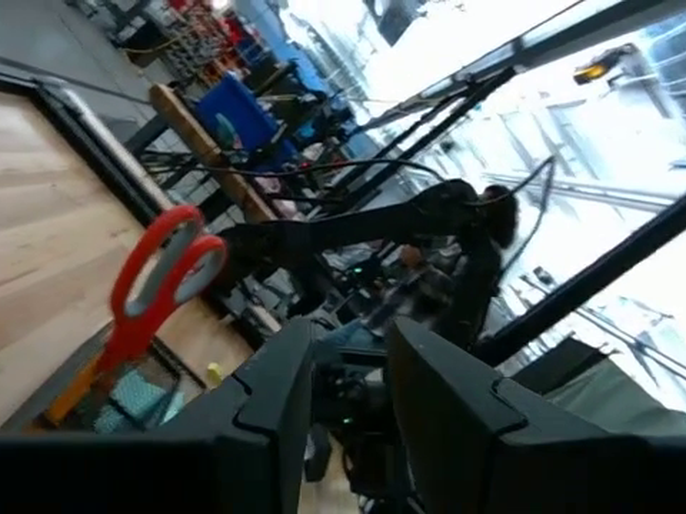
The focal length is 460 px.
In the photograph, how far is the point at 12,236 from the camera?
0.399 meters

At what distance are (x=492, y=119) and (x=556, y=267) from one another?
1.684m

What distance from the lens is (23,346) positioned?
0.330m

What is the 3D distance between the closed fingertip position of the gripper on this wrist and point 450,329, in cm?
51.6

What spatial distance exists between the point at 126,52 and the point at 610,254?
5.732 meters

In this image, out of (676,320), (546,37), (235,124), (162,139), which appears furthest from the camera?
(676,320)

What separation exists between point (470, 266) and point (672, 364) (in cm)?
421.5

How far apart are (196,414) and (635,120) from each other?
13.066 ft

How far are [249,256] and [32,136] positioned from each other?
1.047 feet

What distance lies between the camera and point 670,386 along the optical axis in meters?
3.925

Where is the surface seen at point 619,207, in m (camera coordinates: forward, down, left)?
(3.913, -0.404, -2.261)

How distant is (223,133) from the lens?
1.900 metres

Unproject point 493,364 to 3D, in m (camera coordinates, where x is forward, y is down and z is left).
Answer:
(0.712, 0.163, -0.227)

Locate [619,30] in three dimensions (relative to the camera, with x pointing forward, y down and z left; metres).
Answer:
(1.927, -0.915, -1.113)

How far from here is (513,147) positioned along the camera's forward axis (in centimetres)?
484.4

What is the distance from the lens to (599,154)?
3.905m

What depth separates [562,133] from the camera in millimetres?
4198

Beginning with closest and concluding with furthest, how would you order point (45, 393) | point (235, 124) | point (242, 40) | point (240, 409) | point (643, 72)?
point (240, 409) → point (45, 393) → point (235, 124) → point (643, 72) → point (242, 40)

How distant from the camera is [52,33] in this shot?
3.781m

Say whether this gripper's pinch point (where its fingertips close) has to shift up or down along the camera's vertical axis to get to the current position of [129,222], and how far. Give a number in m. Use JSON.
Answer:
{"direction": "up", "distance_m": 0.069}

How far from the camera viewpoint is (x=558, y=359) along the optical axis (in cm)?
307.9

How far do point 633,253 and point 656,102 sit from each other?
3.044 m

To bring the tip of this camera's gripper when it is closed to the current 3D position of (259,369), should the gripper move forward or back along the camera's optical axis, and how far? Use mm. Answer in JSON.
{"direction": "back", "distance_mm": 35}

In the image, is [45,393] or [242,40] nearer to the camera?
[45,393]

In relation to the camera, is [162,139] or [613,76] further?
[613,76]

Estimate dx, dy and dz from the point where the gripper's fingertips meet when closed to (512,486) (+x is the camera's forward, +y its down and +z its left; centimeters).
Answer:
(-5.4, 0.7, -1.7)
